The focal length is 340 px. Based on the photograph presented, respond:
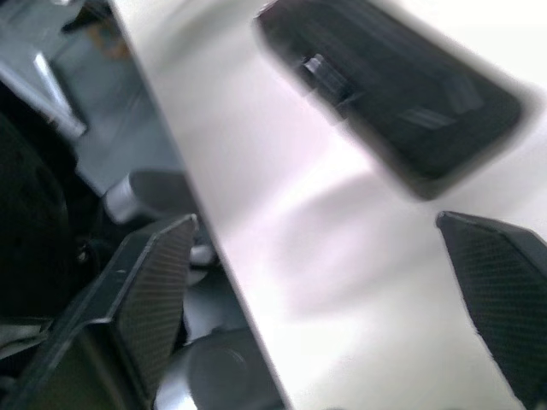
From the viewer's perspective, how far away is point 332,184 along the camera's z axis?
0.21 m

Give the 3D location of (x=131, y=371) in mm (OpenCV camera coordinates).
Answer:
(-26, 31, 62)

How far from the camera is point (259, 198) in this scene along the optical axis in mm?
223

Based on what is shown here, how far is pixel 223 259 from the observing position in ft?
0.70

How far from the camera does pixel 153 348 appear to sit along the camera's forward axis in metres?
0.07

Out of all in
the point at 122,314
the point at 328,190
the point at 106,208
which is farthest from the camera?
the point at 106,208

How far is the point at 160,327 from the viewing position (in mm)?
74

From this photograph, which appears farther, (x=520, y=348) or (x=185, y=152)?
(x=185, y=152)

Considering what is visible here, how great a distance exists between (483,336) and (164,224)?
0.09m

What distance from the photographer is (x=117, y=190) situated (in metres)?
0.48

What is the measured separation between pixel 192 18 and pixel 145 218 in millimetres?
268

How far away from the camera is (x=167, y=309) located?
0.08 m

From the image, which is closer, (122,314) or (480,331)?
(122,314)

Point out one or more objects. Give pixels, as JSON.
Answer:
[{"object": "case", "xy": [393, 95]}]

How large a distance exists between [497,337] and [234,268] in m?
0.15

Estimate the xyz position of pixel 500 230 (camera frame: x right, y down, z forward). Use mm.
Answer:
(52, 6, 74)

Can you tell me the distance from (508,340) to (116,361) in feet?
0.26

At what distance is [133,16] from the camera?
368 mm
